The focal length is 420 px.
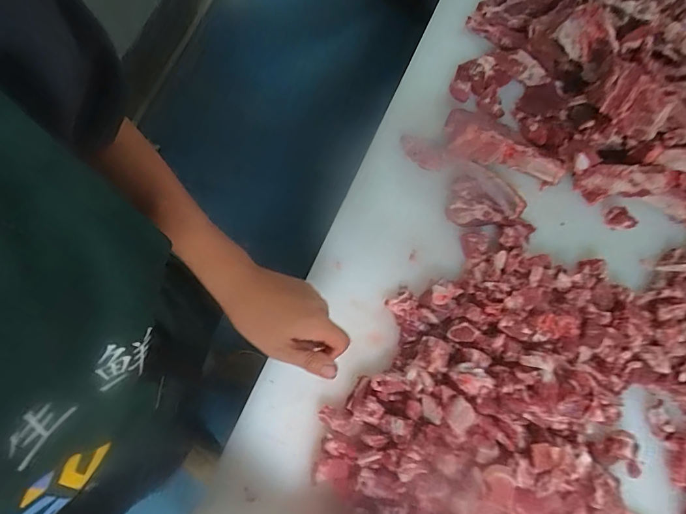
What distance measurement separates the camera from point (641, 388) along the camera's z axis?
0.528 m

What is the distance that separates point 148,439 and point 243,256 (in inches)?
8.20

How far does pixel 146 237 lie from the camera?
237 millimetres

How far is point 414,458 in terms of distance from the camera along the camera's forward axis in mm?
450

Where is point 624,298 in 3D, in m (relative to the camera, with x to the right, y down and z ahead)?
(0.365, 0.054, 0.541)

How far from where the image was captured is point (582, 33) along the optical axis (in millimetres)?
551

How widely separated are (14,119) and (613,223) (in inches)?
25.84

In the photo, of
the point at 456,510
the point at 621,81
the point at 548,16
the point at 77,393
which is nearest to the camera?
the point at 77,393

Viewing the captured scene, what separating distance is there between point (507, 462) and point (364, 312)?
23.4 cm

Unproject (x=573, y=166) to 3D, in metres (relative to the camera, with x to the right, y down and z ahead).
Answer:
(0.312, -0.122, 0.564)

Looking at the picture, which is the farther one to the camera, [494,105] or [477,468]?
[494,105]

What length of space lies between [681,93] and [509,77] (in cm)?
21.1

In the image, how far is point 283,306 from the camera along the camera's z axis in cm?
40.9

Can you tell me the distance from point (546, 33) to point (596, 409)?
492mm

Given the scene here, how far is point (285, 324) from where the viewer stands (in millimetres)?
404

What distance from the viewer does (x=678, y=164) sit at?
55.1 centimetres

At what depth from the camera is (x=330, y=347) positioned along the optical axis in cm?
42.7

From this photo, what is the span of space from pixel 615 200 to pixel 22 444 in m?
0.659

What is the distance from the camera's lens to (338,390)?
513 millimetres

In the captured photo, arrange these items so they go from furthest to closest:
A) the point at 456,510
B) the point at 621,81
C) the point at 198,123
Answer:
the point at 198,123 > the point at 621,81 > the point at 456,510

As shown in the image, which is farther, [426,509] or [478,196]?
[478,196]

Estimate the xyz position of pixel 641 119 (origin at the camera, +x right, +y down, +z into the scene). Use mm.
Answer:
(377, -174, 525)

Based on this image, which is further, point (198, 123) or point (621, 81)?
point (198, 123)
